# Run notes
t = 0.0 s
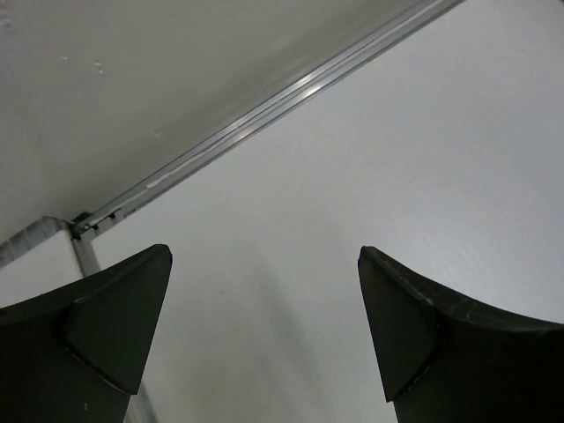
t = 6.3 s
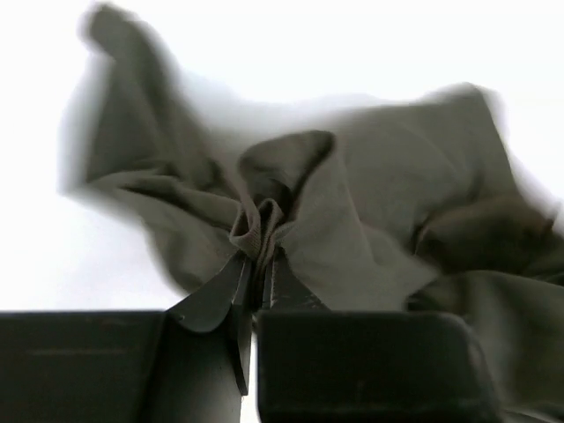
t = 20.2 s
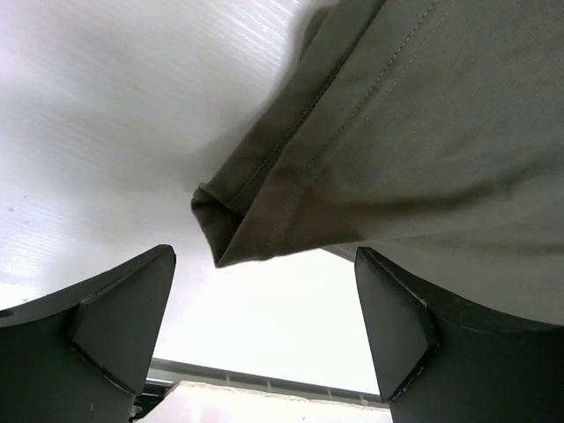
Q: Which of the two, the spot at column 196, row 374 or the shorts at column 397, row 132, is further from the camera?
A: The spot at column 196, row 374
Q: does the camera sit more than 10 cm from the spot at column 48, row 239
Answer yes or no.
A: Yes
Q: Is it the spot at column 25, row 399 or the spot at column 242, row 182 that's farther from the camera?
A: The spot at column 242, row 182
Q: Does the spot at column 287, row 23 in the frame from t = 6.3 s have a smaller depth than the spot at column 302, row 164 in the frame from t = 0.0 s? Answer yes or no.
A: Yes
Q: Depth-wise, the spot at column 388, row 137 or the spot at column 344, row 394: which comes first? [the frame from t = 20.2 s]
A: The spot at column 388, row 137
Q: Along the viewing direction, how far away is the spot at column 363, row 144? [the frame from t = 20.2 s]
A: Approx. 16.2 cm
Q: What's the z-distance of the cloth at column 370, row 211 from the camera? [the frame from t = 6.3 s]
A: Approx. 23.9 cm
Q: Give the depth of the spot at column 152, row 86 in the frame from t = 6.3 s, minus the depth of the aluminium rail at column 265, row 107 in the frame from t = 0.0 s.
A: -22.5 cm
